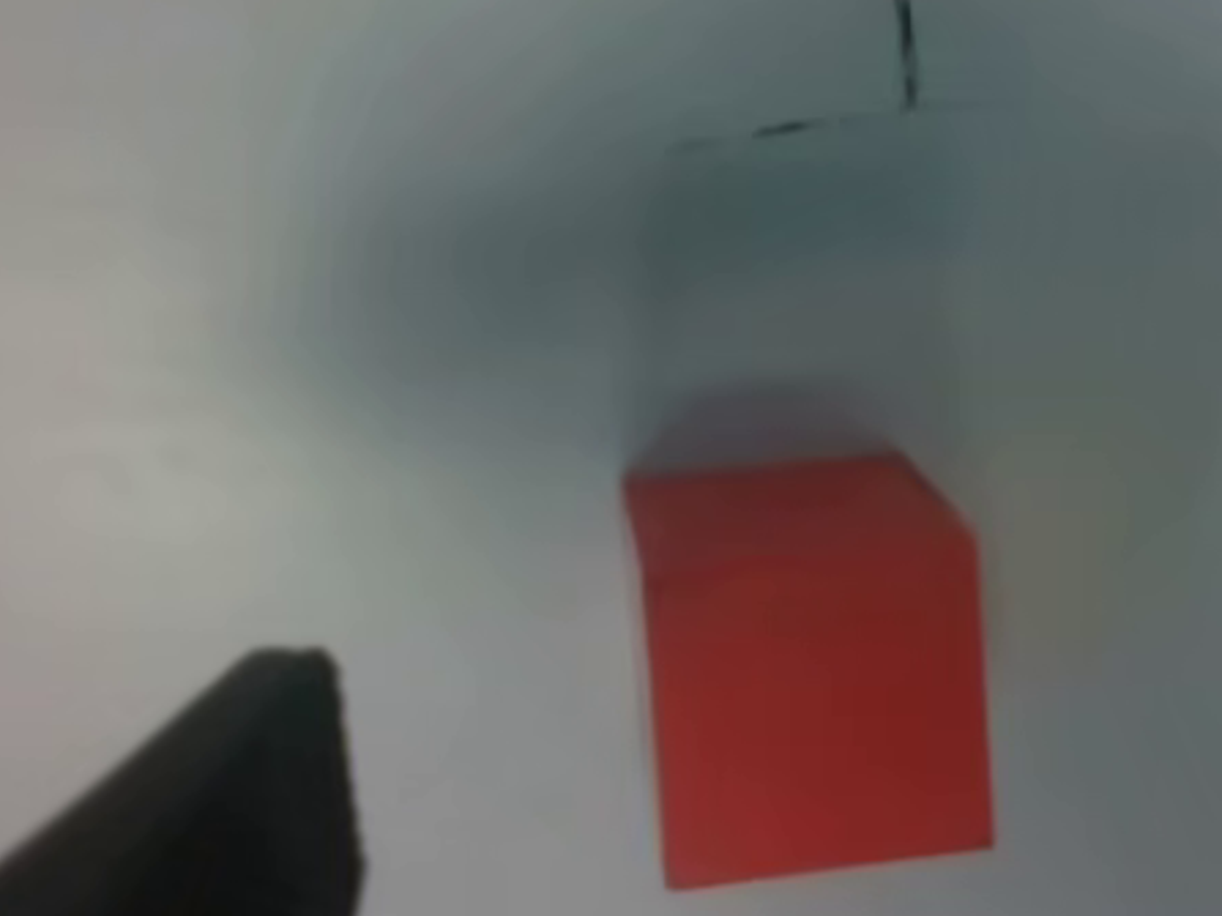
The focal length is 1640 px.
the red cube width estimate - 40mm
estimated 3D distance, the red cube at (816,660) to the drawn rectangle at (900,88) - 79mm
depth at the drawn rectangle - 226mm
